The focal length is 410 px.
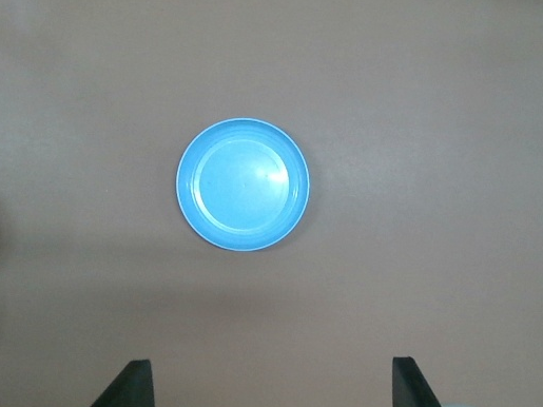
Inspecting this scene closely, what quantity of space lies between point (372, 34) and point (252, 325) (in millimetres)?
488

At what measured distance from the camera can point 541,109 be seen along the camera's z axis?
619 mm

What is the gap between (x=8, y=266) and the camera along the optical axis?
0.644m

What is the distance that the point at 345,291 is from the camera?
24.78 inches

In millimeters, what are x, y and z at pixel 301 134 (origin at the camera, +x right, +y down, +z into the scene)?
(46, -106, 630)

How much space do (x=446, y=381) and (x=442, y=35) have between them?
1.799 ft

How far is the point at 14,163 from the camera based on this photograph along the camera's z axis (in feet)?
2.110

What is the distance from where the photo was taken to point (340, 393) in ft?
2.070

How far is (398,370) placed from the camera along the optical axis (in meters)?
0.138

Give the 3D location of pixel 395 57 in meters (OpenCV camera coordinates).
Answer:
(0.193, -0.226, 0.625)

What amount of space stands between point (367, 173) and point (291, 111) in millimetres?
151

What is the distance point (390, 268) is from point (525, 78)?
1.208ft

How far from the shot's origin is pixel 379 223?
628 mm

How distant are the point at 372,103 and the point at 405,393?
1.829ft

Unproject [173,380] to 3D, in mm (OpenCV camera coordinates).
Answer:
(-153, 276, 638)

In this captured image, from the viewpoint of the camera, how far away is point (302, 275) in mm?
631

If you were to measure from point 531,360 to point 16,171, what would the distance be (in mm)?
863

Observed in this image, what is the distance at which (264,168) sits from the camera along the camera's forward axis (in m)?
0.622
